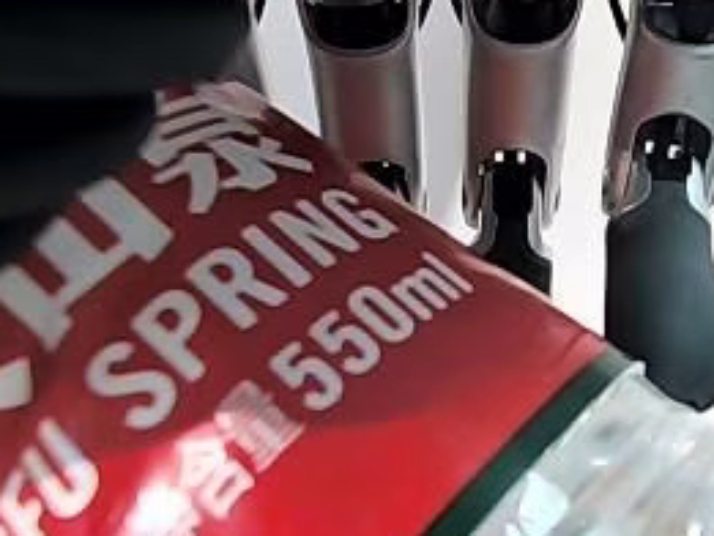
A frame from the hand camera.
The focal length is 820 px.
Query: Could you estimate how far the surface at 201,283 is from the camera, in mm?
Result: 79 mm.
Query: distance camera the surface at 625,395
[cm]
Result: 7.6 cm.
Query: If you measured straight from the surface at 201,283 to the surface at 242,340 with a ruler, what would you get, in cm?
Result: 0.7 cm.
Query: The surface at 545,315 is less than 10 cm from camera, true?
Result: Yes.
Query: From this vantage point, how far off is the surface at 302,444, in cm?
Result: 7.3 cm.
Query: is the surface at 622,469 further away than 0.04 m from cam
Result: Yes.
